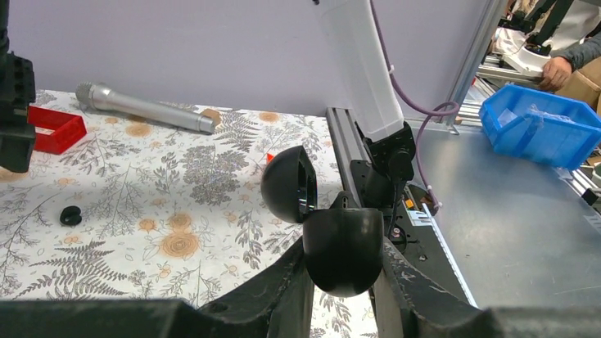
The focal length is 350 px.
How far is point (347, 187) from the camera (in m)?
0.604
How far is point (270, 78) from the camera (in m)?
0.734
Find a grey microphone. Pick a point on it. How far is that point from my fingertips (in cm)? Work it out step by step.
Where the fingertips would meet: at (343, 244), depth ≈ 14.9 cm
Grey microphone: at (97, 96), depth ≈ 59.6 cm
Ahead = object depth − fingertip depth = 59.6 − 14.9 = 44.7 cm
Right of the fingertips ≈ -42.8 cm
Down from the fingertips ≈ -19.7 cm
Straight-line distance = √(ahead² + right² + down²) = √(44.7² + (-42.8)² + (-19.7)²) = 64.9 cm
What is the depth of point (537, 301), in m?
0.489
